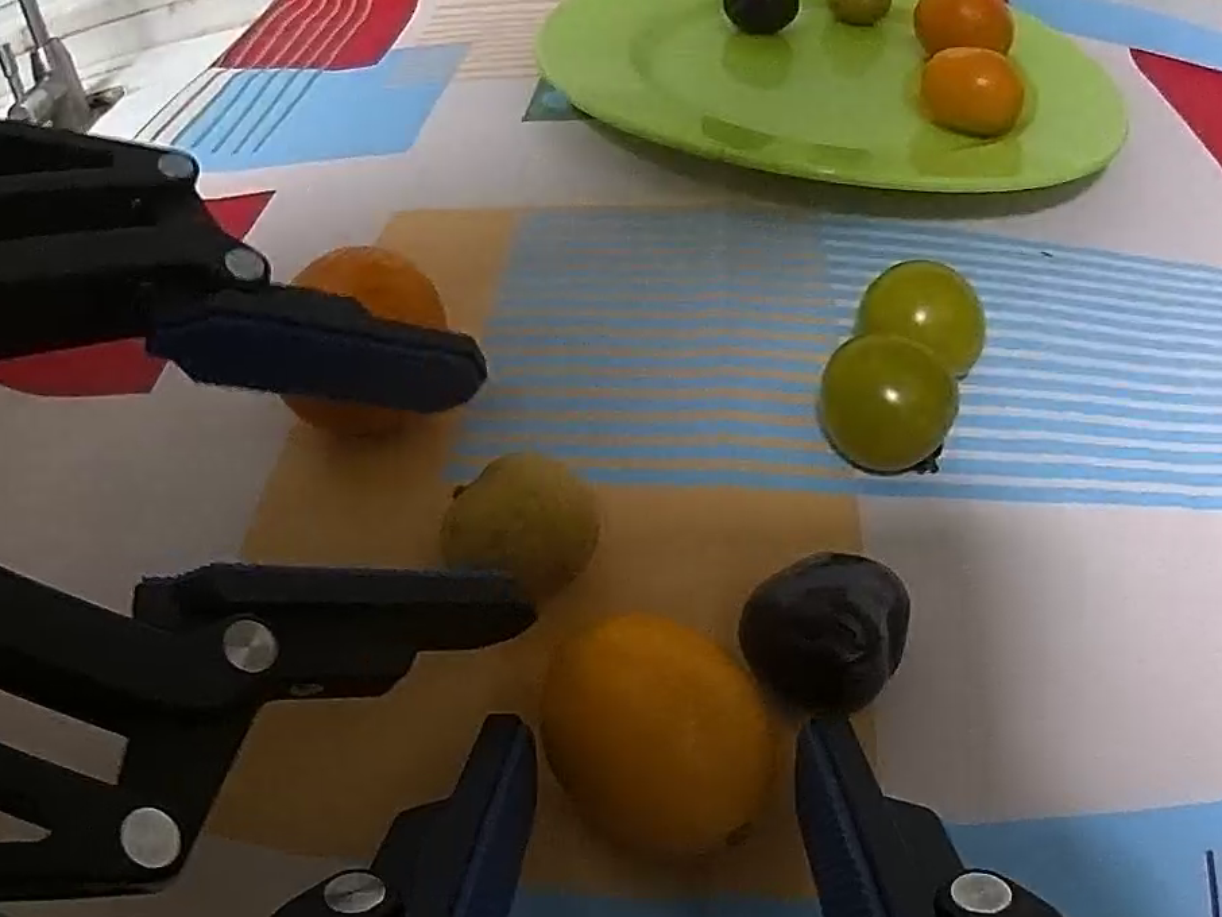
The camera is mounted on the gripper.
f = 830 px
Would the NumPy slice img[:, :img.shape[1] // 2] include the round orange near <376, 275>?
Yes
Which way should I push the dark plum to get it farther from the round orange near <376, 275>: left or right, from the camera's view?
Right
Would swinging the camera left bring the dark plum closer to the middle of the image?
No
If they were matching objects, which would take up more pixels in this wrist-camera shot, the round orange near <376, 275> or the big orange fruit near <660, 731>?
The big orange fruit
